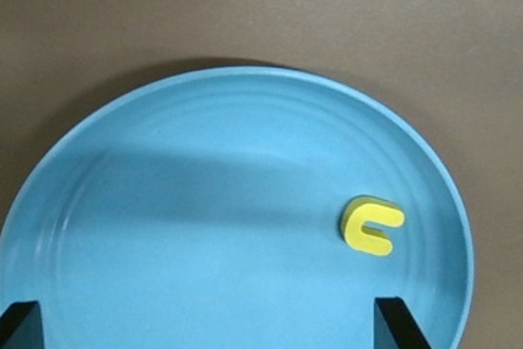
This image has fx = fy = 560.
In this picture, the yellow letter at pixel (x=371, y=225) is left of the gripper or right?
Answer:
right
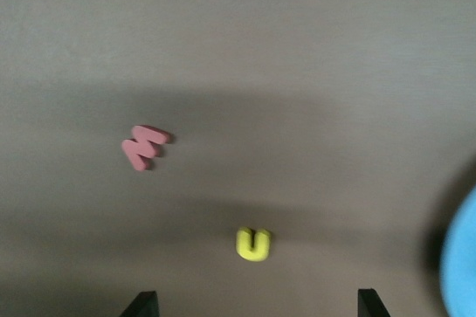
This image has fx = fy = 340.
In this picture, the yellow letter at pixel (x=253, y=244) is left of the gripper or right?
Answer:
left
